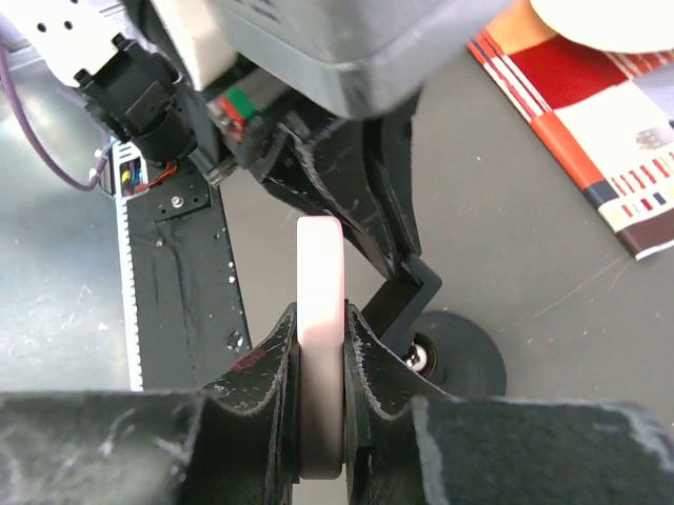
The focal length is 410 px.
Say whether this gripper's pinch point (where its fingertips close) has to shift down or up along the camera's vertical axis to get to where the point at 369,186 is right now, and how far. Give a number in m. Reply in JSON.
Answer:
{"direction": "up", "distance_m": 0.046}

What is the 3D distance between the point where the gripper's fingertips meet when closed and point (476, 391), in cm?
25.9

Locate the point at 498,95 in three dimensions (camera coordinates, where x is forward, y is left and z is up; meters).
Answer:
(0.463, -0.183, 0.182)

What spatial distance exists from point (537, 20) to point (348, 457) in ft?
1.83

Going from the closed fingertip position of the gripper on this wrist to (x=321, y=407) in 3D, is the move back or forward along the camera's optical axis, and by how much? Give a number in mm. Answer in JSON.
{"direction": "back", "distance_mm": 45}

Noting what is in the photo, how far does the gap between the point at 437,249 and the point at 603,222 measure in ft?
0.52

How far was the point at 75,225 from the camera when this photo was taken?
49.8cm

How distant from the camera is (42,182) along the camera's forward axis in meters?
0.53

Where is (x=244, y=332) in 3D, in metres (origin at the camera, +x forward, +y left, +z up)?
(0.416, 0.093, -0.078)

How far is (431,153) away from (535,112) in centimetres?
11.7

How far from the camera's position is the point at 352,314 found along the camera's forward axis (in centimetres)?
13.1

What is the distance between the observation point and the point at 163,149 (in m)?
0.48

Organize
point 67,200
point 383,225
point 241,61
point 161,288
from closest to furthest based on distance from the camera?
point 241,61
point 383,225
point 161,288
point 67,200

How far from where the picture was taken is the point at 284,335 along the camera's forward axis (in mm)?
111

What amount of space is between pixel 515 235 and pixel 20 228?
58.0 cm

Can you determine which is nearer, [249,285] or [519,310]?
[519,310]

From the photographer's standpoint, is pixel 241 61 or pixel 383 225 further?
pixel 383 225

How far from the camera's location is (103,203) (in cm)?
50.3

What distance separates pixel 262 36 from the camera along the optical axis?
0.201 ft

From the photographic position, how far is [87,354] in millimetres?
434

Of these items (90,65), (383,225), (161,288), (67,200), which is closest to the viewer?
(383,225)

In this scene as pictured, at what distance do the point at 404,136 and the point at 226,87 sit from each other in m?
0.07

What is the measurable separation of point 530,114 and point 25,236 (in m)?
0.61

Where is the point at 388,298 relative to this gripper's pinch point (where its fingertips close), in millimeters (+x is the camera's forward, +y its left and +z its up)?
(51, -28, 0)

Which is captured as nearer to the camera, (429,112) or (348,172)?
(348,172)

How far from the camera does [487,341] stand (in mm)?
369

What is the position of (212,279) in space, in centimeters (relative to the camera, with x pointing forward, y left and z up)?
(44.2, 13.4, -2.5)
